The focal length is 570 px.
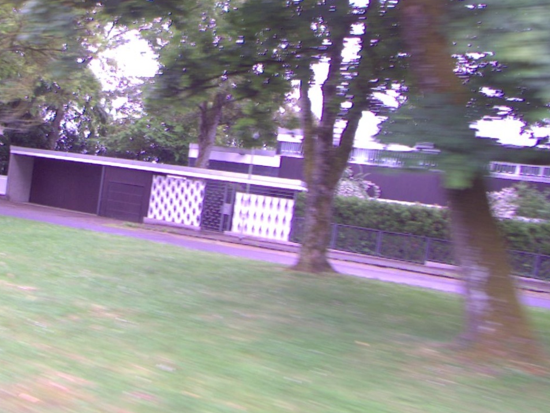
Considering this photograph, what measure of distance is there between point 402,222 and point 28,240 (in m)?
17.9

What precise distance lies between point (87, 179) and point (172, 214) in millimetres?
7736

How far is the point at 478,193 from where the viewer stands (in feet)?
22.6

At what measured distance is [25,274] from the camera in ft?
28.3

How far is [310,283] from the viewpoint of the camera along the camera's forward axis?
40.0 ft

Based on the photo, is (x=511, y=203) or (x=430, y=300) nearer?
(x=430, y=300)

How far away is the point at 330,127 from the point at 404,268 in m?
11.1

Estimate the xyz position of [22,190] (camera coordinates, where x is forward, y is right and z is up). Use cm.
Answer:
(3574, -1664, 103)

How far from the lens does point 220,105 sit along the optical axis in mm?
11371

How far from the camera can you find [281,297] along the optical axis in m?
10.1

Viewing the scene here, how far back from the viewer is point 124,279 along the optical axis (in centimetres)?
970

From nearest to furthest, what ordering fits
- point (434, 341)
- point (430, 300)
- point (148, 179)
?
point (434, 341) < point (430, 300) < point (148, 179)

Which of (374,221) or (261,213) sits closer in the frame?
(374,221)

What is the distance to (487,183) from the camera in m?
6.92

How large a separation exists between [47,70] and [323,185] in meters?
8.73

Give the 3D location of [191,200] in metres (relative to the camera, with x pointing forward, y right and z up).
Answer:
(30.42, -4.53, 0.31)

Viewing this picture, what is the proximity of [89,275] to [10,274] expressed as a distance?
4.85 ft

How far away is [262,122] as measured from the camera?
12.8 meters

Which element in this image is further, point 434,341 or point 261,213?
point 261,213

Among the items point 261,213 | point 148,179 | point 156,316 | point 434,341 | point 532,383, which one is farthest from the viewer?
point 148,179

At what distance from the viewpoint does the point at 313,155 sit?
580 inches

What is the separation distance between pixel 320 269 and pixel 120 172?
829 inches

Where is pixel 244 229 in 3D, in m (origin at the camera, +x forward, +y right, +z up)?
(29.27, -1.61, -1.14)
